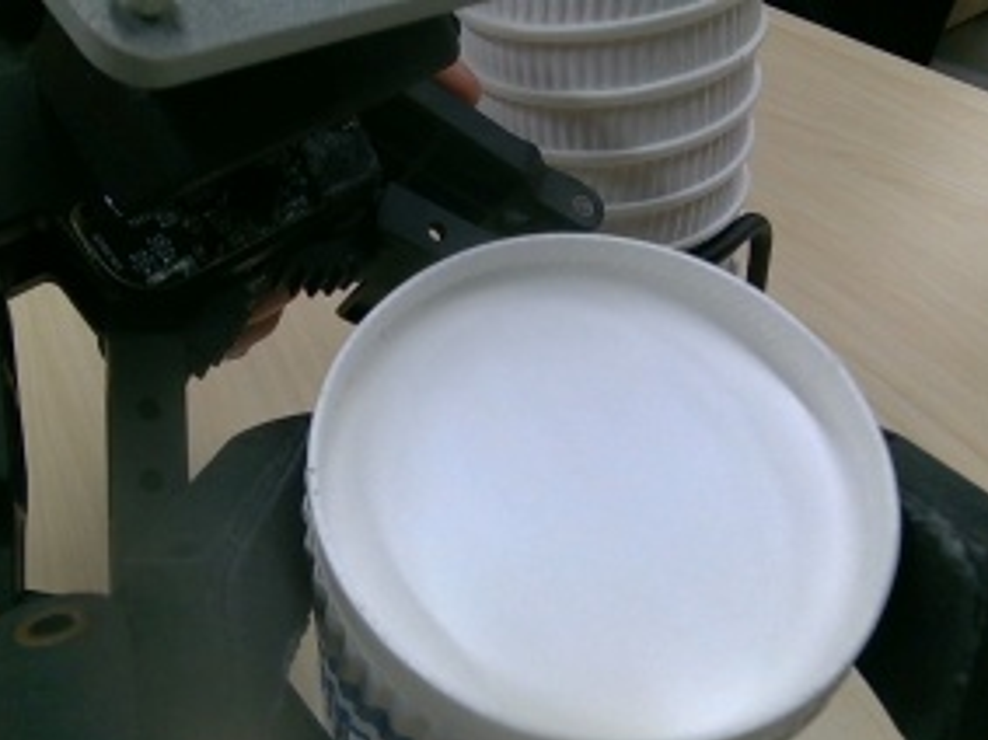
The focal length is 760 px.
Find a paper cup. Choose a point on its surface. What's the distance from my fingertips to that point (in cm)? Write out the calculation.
Where the fingertips would meet: pixel (546, 476), depth ≈ 11.2 cm
Paper cup: pixel (497, 626), depth ≈ 6.7 cm
Forward = object depth − fingertip depth = 6.7 − 11.2 = -4.5 cm
Right of the fingertips ≈ -0.8 cm
Down from the fingertips ≈ 1.0 cm
Distance = √(forward² + right² + down²) = √((-4.5)² + (-0.8)² + 1.0²) = 4.7 cm
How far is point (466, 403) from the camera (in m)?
0.08
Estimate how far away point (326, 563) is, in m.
0.07
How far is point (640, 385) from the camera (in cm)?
8.0
